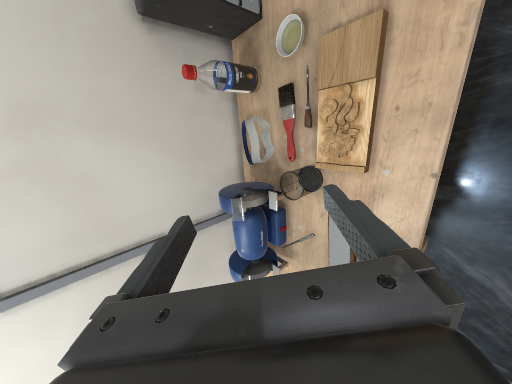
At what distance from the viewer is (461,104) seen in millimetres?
865

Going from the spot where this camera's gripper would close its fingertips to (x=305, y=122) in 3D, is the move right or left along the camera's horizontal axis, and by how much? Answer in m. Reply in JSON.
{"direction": "right", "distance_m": 0.135}

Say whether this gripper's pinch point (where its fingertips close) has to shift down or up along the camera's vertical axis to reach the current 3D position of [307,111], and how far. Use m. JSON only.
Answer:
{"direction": "up", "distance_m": 0.232}

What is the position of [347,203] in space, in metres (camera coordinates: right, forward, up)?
(0.056, 0.113, -0.007)

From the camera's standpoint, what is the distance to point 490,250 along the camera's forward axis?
0.917 meters

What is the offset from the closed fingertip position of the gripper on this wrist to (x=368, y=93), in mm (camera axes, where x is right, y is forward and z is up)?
(229, 222, 217)

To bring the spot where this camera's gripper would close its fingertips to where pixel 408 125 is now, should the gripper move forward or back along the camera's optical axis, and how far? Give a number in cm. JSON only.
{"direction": "forward", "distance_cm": 20.6}

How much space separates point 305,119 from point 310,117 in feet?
0.044

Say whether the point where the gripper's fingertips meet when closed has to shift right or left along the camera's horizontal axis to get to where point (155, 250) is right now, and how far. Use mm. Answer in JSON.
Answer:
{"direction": "left", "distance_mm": 64}

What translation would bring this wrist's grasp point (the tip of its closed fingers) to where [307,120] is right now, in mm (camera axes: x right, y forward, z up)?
(139, 345, 209)

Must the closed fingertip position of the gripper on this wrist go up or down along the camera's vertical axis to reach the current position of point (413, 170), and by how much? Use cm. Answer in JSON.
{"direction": "up", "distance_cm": 5.9}

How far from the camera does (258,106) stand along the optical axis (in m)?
0.651

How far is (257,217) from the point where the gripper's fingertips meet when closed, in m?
0.461

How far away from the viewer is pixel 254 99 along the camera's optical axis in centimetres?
65.7

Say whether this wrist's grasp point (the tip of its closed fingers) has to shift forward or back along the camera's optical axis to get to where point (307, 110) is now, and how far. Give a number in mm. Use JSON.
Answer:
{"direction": "forward", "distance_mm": 342}

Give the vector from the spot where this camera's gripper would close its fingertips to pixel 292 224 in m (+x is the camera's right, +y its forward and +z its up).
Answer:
(0.134, 0.524, -0.103)

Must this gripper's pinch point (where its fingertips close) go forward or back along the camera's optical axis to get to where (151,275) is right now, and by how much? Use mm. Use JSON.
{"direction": "back", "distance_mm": 53}

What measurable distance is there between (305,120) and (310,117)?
0.047 ft

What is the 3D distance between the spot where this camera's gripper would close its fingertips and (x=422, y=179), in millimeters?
393

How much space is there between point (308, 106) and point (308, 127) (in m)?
0.054
